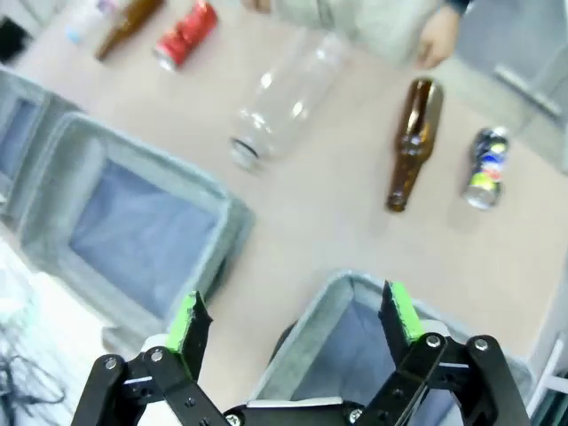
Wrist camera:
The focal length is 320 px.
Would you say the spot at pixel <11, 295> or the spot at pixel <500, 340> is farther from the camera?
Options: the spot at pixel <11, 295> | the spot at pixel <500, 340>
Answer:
the spot at pixel <11, 295>
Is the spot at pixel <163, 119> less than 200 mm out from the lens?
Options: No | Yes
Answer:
No
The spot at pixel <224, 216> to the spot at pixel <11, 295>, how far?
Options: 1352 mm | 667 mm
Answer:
667 mm
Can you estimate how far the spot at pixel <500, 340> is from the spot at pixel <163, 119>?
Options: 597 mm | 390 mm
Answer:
597 mm
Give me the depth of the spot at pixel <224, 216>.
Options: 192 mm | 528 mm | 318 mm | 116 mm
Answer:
318 mm
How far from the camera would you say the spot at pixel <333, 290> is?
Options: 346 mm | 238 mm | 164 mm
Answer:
346 mm
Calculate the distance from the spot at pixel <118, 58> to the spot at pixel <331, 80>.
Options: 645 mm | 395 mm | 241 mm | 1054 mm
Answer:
395 mm
